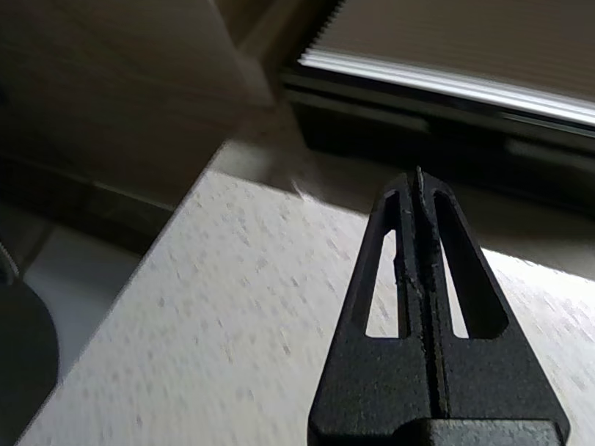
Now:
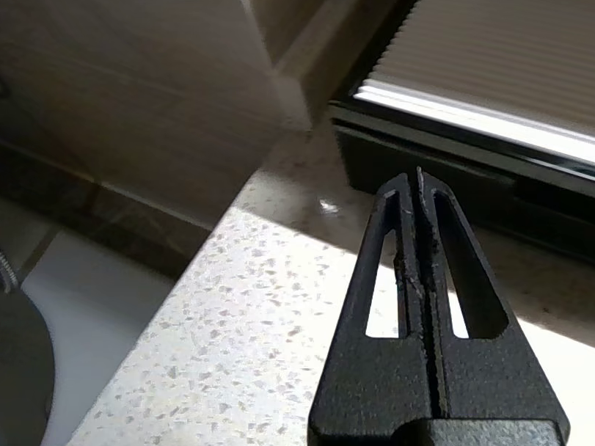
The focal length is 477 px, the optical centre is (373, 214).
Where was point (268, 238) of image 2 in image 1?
[238, 194]
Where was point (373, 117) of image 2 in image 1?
[317, 79]
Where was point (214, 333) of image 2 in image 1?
[195, 270]
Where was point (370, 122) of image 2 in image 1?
[315, 84]
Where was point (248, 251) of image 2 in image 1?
[222, 204]
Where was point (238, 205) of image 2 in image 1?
[211, 169]
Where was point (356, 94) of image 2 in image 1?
[300, 60]
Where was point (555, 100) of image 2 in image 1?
[460, 56]
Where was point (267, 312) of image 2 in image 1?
[239, 251]
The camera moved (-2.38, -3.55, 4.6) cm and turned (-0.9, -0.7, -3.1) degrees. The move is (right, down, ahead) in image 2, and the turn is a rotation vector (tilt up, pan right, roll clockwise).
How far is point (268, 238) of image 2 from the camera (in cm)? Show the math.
In image 1: (238, 194)
Lens distortion: small
Without the rotation = (238, 194) rotated by (0.9, 0.7, 3.1) degrees = (246, 179)
Parallax in y = 179 - 238 = -59 px
Pixels from centre = 179 - 214 = -35 px
Depth = (focal length · move down - pixels from centre · move ahead) / parallax = (477 · (-3.55) - (-35) · 4.6) / (-59) = (-1693.35 - (-161)) / (-59) = -1532.35 / (-59) = 26.0 cm
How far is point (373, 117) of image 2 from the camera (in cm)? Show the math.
In image 1: (317, 79)
Lens distortion: small
Without the rotation = (317, 79) rotated by (0.9, 0.7, 3.1) degrees = (330, 68)
Parallax in y = 68 - 117 = -49 px
Pixels from centre = 68 - 214 = -146 px
Depth = (focal length · move down - pixels from centre · move ahead) / parallax = (477 · (-3.55) - (-146) · 4.6) / (-49) = (-1693.35 - (-671.6)) / (-49) = -1021.75 / (-49) = 20.9 cm
